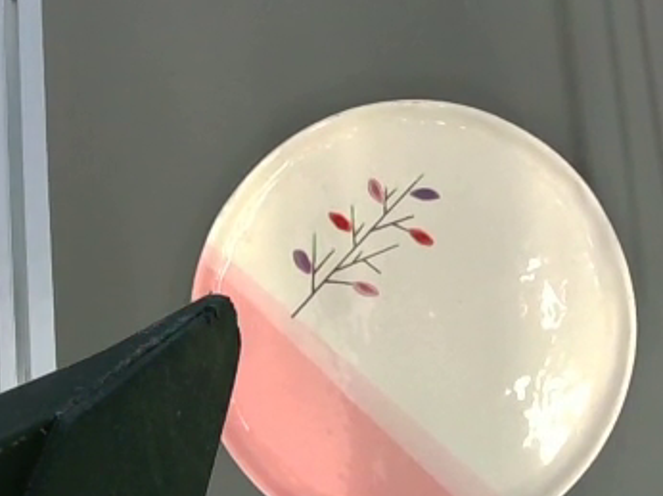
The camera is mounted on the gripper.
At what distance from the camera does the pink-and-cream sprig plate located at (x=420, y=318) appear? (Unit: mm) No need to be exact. about 355 millimetres
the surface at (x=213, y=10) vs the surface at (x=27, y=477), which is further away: the surface at (x=213, y=10)
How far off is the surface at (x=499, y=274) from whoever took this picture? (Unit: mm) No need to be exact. about 347 millimetres
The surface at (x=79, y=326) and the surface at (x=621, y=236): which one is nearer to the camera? the surface at (x=621, y=236)
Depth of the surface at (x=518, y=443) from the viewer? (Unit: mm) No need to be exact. about 341 millimetres
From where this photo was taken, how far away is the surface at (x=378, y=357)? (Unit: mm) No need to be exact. about 360 millimetres
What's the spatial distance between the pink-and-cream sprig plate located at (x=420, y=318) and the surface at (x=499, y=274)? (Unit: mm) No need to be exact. about 43 millimetres
